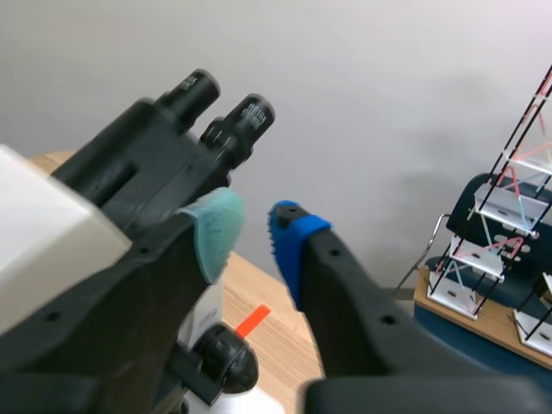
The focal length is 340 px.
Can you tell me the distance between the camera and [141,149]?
0.641ft

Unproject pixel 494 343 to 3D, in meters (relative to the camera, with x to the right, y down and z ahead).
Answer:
(0.630, 0.411, 0.985)

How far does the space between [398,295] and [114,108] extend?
142.0 cm

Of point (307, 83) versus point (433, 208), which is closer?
point (307, 83)

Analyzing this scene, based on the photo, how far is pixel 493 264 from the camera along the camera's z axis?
965 millimetres

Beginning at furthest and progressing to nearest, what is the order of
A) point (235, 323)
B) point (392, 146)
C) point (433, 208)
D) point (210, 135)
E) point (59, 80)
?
1. point (433, 208)
2. point (392, 146)
3. point (59, 80)
4. point (235, 323)
5. point (210, 135)

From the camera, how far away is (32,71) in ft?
3.06

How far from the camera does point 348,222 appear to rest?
4.455ft

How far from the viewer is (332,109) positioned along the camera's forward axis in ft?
3.57

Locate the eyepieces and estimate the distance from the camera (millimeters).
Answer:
(249, 119), 237 millimeters

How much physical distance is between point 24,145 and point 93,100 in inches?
10.97

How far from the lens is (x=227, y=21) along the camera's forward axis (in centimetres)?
92.1

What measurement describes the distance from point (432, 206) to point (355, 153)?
16.47 inches

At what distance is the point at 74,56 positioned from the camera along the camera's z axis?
0.92 metres

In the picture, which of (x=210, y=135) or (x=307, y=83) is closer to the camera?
(x=210, y=135)

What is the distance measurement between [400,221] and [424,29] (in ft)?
2.31

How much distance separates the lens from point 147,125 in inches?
7.88

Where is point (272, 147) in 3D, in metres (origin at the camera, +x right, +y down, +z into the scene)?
(-0.029, -0.195, 1.138)
